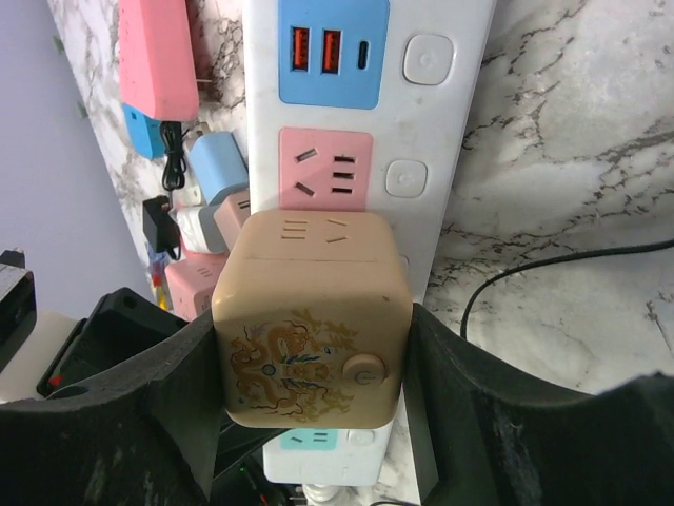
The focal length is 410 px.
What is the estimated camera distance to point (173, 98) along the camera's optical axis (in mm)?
278

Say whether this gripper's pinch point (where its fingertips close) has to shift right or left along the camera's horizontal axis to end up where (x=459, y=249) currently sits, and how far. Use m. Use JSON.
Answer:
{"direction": "right", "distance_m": 0.060}

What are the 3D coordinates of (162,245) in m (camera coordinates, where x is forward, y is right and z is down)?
(0.427, -0.184, -0.011)

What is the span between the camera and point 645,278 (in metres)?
0.135

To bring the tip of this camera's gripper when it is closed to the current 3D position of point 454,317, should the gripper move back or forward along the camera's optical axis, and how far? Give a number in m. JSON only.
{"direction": "forward", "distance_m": 0.055}

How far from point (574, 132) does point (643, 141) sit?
0.020m

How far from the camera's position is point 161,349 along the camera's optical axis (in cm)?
9.8

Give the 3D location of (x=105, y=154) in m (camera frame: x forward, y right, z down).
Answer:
(0.632, -0.362, -0.157)

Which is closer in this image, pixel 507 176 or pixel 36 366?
pixel 507 176

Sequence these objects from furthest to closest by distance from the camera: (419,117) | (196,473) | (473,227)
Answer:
(473,227), (419,117), (196,473)

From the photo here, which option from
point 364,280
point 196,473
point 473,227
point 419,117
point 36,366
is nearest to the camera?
point 196,473

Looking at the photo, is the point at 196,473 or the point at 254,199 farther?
the point at 254,199

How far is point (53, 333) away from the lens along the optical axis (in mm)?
219

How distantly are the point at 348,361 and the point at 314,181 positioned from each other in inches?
2.65

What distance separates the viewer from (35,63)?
0.634 meters

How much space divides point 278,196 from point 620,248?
0.378 feet

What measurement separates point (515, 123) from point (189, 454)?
14.7cm

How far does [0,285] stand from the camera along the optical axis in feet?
0.592

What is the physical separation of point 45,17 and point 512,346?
0.820 meters

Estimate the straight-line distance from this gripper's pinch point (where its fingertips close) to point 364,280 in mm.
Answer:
39

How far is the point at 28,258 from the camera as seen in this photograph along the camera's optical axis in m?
0.637

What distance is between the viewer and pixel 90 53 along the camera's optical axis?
524 mm

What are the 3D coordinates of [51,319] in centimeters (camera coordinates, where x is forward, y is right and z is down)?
(22.3, -15.8, 3.5)

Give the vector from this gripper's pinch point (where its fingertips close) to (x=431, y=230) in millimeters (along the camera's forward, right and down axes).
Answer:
(13, 42, -30)

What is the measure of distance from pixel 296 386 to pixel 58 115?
73.9 centimetres

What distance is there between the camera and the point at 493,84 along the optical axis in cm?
15.2

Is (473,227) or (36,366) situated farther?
(36,366)
